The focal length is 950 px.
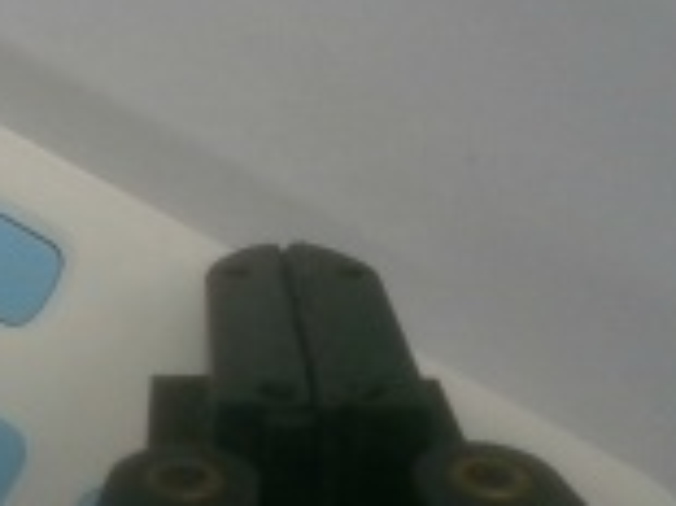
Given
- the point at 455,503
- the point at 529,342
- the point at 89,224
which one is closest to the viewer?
the point at 455,503

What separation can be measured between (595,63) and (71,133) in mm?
82

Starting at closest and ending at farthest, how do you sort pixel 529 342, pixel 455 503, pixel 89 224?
pixel 455 503 < pixel 89 224 < pixel 529 342

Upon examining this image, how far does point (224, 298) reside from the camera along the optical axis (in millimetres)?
112

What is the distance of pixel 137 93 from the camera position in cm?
14.6

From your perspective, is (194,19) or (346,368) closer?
(346,368)

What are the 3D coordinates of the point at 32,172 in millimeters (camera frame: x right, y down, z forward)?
(-38, -10, 114)

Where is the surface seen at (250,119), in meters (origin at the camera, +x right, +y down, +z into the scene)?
(-0.014, -0.021, 0.147)

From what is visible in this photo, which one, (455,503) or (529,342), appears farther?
(529,342)

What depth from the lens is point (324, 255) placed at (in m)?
0.11

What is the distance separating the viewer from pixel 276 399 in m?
0.08

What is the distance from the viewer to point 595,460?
0.11 m

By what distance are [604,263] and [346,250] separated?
1.50 inches

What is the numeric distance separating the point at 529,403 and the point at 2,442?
0.08 metres

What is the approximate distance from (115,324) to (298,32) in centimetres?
6.2

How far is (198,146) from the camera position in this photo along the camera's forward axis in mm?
146

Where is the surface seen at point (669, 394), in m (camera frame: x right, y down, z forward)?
(0.047, 0.021, 0.146)

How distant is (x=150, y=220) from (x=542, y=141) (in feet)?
0.22

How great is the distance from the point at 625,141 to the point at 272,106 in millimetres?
54

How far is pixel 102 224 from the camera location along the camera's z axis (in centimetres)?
11.3

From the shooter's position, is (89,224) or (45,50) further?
(45,50)

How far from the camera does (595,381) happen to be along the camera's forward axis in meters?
0.14

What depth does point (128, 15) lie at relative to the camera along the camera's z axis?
149 millimetres
